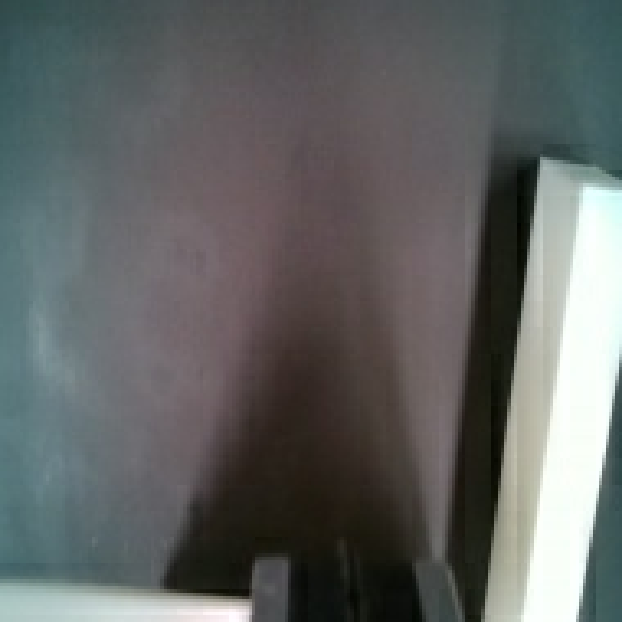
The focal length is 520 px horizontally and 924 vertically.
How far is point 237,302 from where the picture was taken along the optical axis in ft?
0.635

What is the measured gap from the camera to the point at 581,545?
0.179 metres

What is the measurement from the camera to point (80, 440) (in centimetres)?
20.2

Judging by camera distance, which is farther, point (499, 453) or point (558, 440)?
point (499, 453)

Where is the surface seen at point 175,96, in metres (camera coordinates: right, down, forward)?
(-0.047, -0.042, 0.180)

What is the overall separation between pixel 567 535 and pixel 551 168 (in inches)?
2.81

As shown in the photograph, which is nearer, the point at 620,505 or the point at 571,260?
the point at 571,260

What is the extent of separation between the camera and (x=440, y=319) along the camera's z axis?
196 mm

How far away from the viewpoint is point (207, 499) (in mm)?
207

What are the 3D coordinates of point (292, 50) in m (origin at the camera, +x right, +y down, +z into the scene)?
(-0.006, -0.050, 0.178)

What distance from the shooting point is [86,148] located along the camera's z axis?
0.183m

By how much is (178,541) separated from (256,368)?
54 millimetres

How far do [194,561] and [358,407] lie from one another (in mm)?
77

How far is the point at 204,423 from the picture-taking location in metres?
0.202

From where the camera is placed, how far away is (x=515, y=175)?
7.35 inches

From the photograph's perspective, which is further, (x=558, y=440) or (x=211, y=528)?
(x=211, y=528)

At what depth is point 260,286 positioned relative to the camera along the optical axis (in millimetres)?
193

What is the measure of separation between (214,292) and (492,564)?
0.129m

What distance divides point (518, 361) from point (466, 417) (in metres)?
0.023

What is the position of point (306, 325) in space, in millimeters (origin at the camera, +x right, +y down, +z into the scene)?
(-2, 3, 195)

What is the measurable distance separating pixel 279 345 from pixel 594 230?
0.354ft
